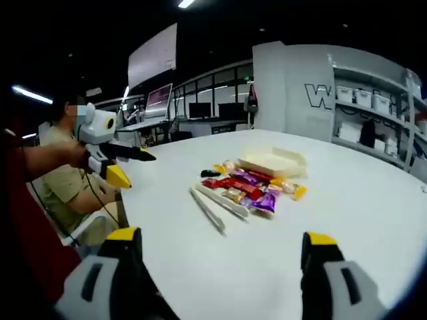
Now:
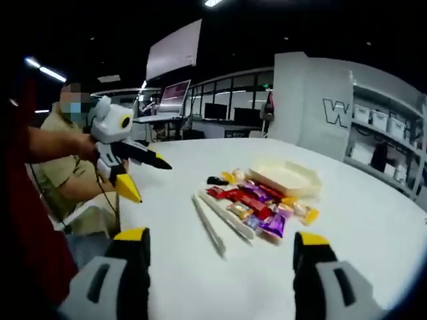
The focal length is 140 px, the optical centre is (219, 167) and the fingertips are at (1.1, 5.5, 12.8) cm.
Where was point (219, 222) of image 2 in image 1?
[216, 207]
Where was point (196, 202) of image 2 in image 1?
[194, 193]
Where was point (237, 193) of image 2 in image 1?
[229, 180]
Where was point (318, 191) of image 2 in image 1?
[304, 169]
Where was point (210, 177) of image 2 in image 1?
[203, 170]
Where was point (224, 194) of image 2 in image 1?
[218, 183]
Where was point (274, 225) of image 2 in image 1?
[265, 202]
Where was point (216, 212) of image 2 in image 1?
[213, 199]
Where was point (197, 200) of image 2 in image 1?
[195, 192]
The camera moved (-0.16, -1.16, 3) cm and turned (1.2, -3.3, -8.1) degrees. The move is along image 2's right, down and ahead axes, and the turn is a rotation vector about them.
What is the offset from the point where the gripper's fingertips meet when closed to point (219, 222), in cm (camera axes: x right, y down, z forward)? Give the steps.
Same point in image 1: (216, 207)
Lens distortion: too large to triangulate
Depth ≈ 20.1 cm
Right of the camera ≈ 0.0 cm
Down from the camera ≈ 8.4 cm
From the fingertips = (right, down, depth) - fingertips = (0.0, 8.4, 20.1) - (1.1, 5.5, 12.8) = (-1.1, 2.9, 7.3) cm
Would closing now pinch that exact spot? no
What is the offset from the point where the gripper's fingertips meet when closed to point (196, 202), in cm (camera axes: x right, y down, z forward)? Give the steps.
Same point in image 1: (194, 193)
Lens distortion: small
With the camera's turn undone = (194, 193) rotated by (-1.2, 3.3, 8.1) degrees = (199, 193)
Shift in y = 193 - 202 = -9 px, too small to triangulate
Depth ≈ 23.8 cm
Right of the camera ≈ -4.1 cm
Down from the camera ≈ 6.1 cm
From the fingertips = (right, down, depth) - fingertips = (-4.1, 6.1, 23.8) - (1.1, 5.5, 12.8) = (-5.2, 0.6, 11.0) cm
Would closing now pinch that exact spot? no
